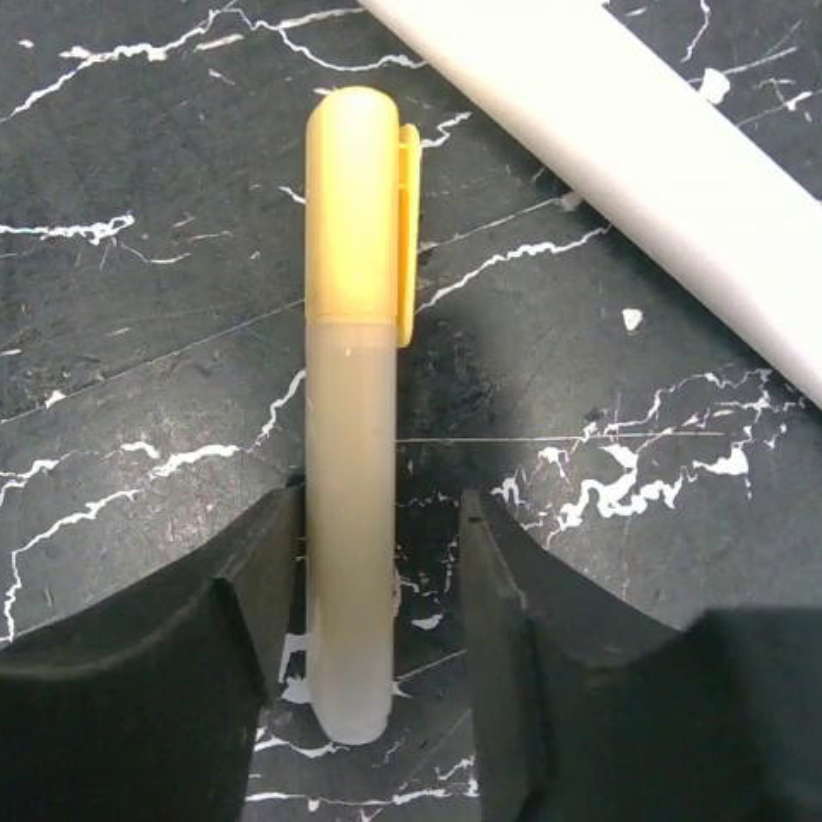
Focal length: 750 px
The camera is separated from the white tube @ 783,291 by 5.1 inches.
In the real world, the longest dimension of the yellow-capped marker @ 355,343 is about 4.8 inches.
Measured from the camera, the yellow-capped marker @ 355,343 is 5.2 inches away.
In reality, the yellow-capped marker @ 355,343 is 0.7 inches wide.
